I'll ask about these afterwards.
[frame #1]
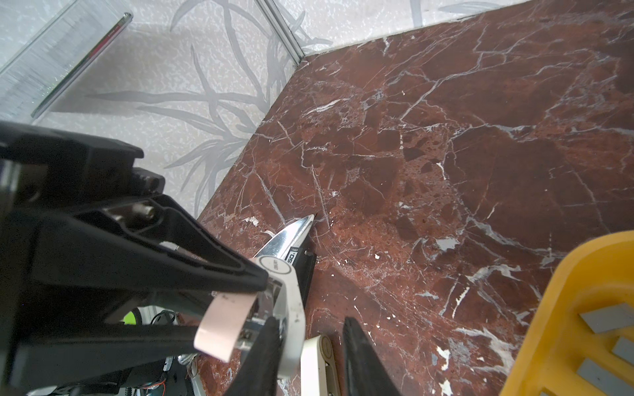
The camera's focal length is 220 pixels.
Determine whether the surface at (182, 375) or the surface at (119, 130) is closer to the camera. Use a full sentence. In the depth comparison of the surface at (182, 375) and the surface at (119, 130), the closer one is the surface at (182, 375).
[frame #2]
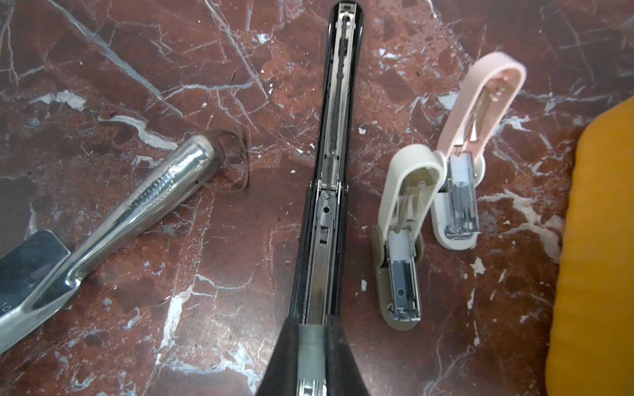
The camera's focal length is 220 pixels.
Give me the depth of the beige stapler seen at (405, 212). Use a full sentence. The photo places the beige stapler seen at (405, 212) at a depth of 5.2 inches.
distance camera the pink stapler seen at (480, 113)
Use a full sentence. Looking through the camera, the pink stapler seen at (480, 113) is about 5.0 inches away.
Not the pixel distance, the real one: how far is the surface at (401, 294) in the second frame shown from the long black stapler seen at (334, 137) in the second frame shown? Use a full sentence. A string stretched from the surface at (401, 294) in the second frame shown to the long black stapler seen at (334, 137) in the second frame shown would measure 4.2 inches.
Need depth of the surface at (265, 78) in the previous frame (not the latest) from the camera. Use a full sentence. The range from the camera to the surface at (265, 78) in the previous frame (not the latest) is 28.0 inches.
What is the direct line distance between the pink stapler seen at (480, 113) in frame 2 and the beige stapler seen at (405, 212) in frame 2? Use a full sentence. Taking depth into account, the pink stapler seen at (480, 113) in frame 2 and the beige stapler seen at (405, 212) in frame 2 are 2.7 inches apart.
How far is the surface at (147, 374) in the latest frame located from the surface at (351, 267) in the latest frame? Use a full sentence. The vector from the surface at (147, 374) in the latest frame to the surface at (351, 267) in the latest frame has a length of 6.4 inches.
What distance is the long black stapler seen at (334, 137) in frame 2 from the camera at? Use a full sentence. The distance between the lens and the long black stapler seen at (334, 137) in frame 2 is 6.2 inches.
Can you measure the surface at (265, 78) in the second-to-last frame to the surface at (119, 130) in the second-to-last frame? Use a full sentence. distance from the surface at (265, 78) in the second-to-last frame to the surface at (119, 130) in the second-to-last frame is roughly 16.3 inches
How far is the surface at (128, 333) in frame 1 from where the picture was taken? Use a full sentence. Along the camera's viewing axis, the surface at (128, 333) in frame 1 is 3.5 inches out.
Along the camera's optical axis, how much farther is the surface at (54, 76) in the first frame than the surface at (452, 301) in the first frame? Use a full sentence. The surface at (54, 76) in the first frame is farther from the camera than the surface at (452, 301) in the first frame by 6.6 inches.
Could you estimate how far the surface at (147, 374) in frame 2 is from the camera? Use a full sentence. The z-distance from the camera to the surface at (147, 374) in frame 2 is 6.3 inches.
